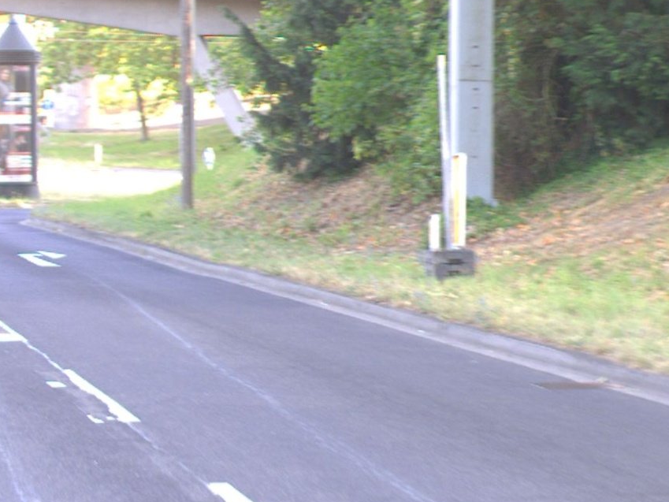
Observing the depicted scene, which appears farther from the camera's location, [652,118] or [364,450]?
[652,118]

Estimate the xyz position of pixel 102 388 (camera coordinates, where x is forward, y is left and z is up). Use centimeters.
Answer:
(1691, 144, -85)

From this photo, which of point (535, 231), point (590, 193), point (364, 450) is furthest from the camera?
point (590, 193)

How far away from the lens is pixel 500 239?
99.5 ft

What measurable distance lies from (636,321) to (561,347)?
0.94 m

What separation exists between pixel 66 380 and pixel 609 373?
3.55 metres

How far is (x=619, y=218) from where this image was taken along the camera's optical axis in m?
28.9

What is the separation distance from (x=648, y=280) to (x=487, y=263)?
2636 millimetres

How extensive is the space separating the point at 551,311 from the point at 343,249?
12324mm

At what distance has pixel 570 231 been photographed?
29.4 metres

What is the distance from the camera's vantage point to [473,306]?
73.8 feet

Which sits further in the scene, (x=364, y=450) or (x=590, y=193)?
(x=590, y=193)

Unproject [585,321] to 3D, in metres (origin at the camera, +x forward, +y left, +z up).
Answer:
(20.64, -1.92, -0.53)

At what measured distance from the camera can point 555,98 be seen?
110 feet

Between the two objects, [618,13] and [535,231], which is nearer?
[535,231]

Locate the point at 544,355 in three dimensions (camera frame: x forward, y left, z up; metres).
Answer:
(19.36, -1.51, -0.75)

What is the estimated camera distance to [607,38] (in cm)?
3284

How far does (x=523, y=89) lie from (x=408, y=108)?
7239 millimetres

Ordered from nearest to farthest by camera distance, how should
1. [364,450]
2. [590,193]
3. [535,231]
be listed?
[364,450], [535,231], [590,193]

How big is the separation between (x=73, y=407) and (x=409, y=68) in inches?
952

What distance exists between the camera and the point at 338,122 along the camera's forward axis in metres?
44.7

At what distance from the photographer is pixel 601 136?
1360 inches

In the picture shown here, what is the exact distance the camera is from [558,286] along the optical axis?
2383 centimetres
